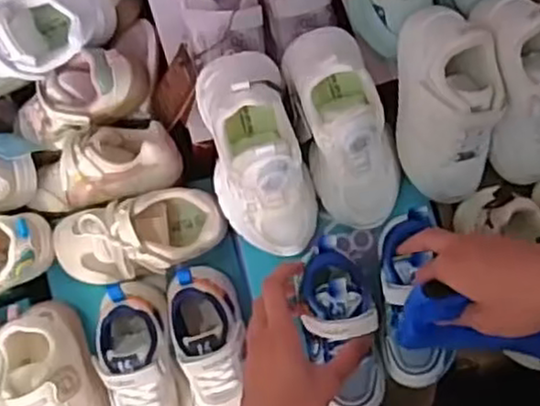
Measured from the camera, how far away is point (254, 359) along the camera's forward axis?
23.48 inches

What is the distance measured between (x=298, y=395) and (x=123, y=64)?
0.368 meters

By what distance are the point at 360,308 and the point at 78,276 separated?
28.9cm

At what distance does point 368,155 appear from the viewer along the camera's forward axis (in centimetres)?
63.7

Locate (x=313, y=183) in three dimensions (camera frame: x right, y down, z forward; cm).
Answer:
(4.2, -1.9, 69.2)

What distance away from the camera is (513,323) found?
1.590 ft

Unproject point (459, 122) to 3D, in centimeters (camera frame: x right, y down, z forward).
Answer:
(16.6, -7.0, 60.9)

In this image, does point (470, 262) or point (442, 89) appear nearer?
point (470, 262)

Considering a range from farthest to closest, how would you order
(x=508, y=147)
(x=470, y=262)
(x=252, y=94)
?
(x=508, y=147) → (x=252, y=94) → (x=470, y=262)

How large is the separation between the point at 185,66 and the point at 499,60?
289 mm

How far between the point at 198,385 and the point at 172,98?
282mm

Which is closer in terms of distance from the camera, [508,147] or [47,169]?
[508,147]

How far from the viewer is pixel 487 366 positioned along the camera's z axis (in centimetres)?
68.7

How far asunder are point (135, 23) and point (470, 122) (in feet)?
1.230

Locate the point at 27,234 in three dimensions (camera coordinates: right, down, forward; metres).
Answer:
(-0.231, 0.030, 0.685)

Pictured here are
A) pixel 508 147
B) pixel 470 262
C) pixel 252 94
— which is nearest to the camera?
pixel 470 262

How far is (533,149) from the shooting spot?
2.134 ft

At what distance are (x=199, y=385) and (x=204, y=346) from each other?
0.041 metres

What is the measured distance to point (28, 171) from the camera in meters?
0.717

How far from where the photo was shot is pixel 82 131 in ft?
2.368

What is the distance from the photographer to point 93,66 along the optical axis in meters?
0.699

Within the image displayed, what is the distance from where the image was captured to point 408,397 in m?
1.339

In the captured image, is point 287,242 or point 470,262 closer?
point 470,262
